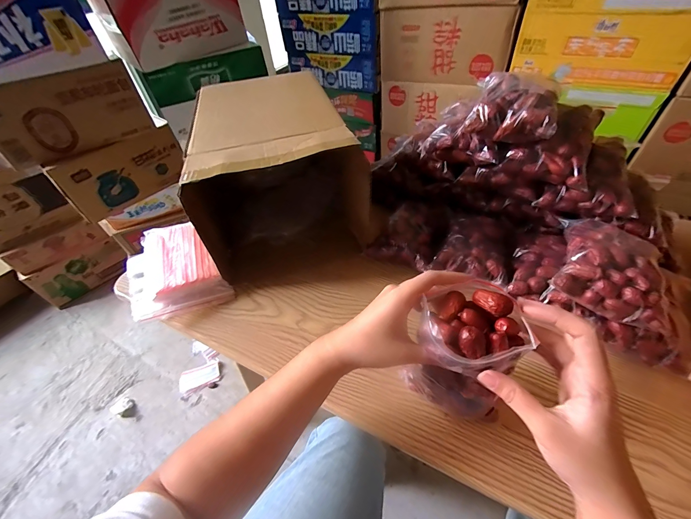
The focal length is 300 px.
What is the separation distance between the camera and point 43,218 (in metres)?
1.313

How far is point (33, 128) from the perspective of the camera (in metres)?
0.891

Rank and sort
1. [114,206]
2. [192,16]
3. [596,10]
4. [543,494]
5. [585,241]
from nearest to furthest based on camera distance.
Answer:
[543,494] → [585,241] → [596,10] → [192,16] → [114,206]

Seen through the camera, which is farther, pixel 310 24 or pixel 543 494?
pixel 310 24

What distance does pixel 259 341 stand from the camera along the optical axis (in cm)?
46.3

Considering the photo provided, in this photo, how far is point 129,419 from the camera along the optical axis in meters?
1.111

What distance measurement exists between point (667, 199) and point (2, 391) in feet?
8.368

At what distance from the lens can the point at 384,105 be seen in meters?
1.194

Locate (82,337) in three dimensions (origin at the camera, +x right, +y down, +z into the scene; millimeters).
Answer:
(-1209, 359, 1390)

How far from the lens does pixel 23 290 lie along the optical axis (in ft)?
4.786

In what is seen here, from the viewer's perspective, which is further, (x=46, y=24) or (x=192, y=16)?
(x=192, y=16)

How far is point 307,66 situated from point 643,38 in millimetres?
1072

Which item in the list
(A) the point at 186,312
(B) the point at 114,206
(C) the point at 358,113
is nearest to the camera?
(A) the point at 186,312

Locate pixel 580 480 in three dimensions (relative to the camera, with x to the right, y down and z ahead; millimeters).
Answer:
(167, 157, 216)

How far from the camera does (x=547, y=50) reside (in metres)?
0.865

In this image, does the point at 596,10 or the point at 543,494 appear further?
the point at 596,10

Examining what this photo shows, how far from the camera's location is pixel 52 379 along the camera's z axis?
127.7 centimetres

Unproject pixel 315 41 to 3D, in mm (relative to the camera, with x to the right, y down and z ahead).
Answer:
(-116, -854, 1186)

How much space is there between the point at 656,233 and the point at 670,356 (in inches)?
7.15

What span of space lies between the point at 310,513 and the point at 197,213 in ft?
1.551

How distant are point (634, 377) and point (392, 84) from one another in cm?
111.0

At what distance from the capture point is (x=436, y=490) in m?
0.899

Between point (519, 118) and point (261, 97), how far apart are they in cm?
48.3
